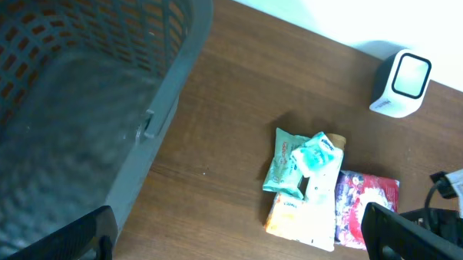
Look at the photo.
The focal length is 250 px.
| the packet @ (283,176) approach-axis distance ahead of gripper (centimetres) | 30.6 |
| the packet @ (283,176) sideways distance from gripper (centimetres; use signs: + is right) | 7.9 |
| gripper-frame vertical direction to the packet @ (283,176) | down |
